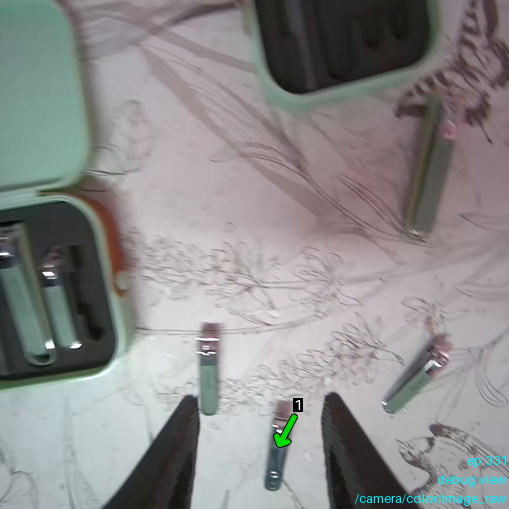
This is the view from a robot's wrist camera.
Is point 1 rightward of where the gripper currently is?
Yes
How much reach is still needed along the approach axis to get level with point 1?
0.061 metres
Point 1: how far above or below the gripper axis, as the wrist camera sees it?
Down by 0.119 metres
